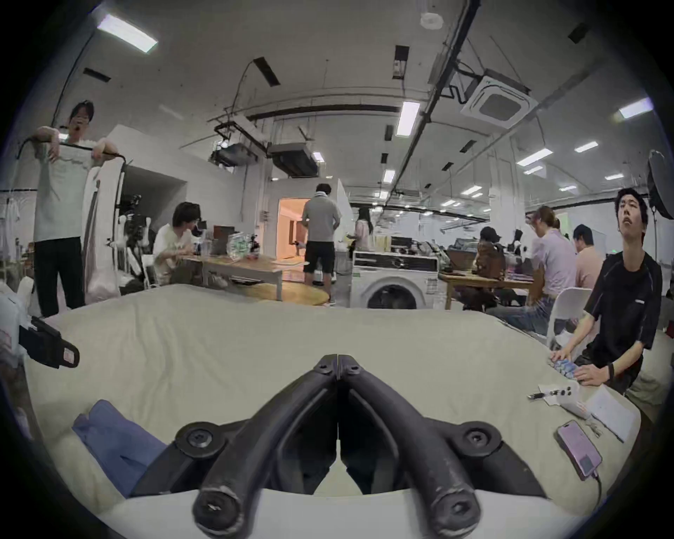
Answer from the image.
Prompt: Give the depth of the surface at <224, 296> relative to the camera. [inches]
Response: Approximately 38.9 in.

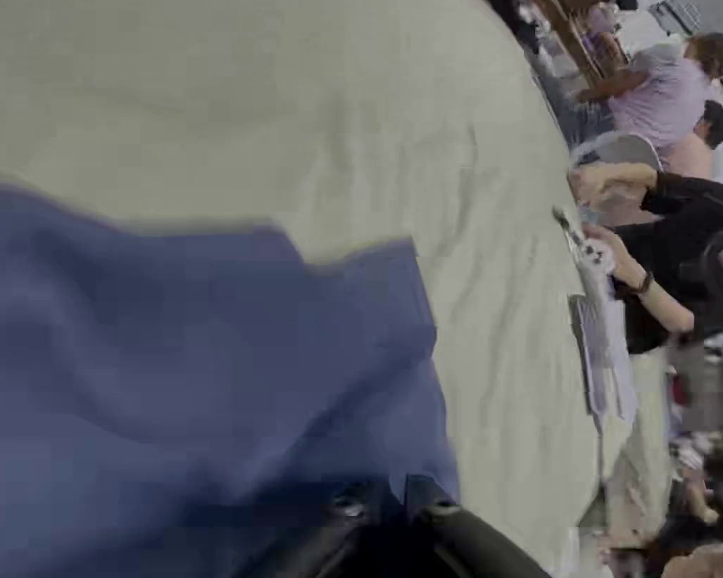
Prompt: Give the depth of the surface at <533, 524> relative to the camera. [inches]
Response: Approximately 10.8 in.

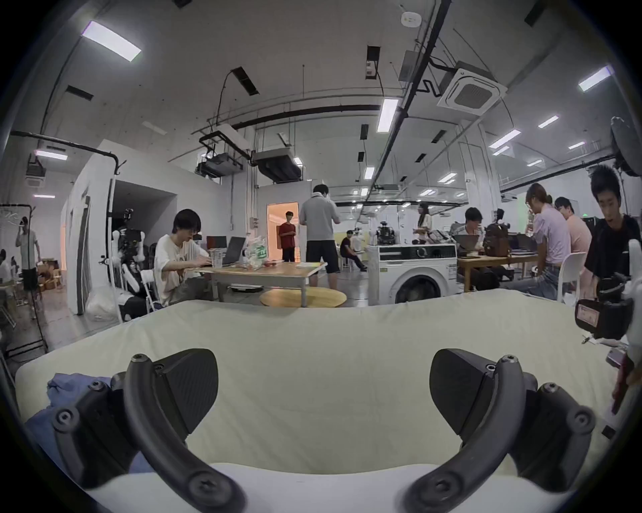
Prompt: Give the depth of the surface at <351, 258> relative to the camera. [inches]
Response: Approximately 225.2 in.

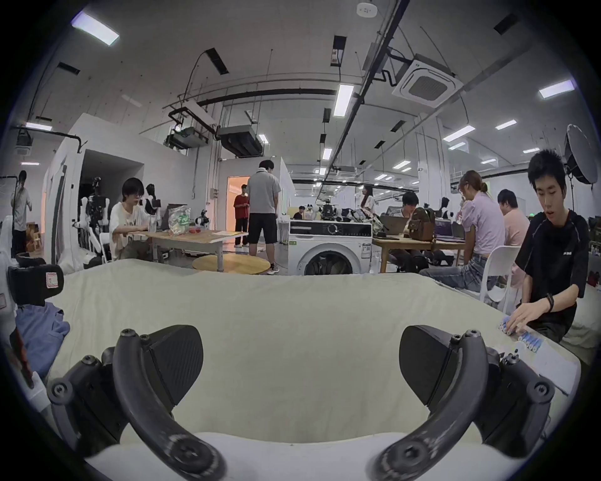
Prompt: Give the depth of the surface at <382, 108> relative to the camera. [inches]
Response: Approximately 190.6 in.

